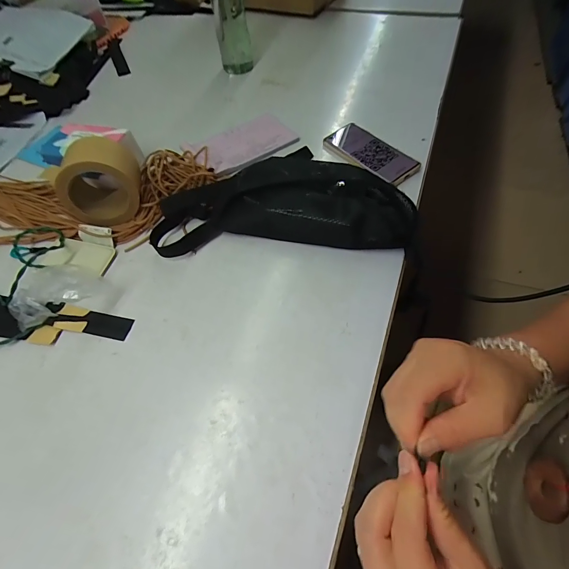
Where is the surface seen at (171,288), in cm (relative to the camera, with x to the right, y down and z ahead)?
(-15.5, 0.5, 43.8)

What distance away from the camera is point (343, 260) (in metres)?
0.45

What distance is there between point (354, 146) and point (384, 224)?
0.685 feet

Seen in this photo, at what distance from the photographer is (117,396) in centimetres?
36.5

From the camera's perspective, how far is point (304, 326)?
403 millimetres

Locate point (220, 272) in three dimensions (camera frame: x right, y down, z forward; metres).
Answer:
(-0.089, -0.016, 0.446)

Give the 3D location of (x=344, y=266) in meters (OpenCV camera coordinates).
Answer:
(0.084, -0.025, 0.444)

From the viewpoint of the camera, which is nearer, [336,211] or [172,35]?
[336,211]

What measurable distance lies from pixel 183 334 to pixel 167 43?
3.426ft

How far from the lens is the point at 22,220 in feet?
1.66

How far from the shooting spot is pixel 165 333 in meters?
0.41

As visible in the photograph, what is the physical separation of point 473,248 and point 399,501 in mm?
1998

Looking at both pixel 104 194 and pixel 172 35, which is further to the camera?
pixel 172 35

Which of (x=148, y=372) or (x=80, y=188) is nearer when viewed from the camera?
(x=148, y=372)

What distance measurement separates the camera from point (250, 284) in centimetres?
43.9

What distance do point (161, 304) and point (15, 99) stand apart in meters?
0.64

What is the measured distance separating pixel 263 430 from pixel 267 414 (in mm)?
16

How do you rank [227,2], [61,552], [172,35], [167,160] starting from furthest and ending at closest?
[172,35] → [227,2] → [167,160] → [61,552]

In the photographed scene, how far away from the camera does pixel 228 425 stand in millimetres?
341

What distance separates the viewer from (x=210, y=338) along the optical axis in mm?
400

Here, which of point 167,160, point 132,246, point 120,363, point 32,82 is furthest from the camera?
point 32,82

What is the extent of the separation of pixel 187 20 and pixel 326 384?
1.10 m

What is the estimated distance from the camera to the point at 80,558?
288 millimetres
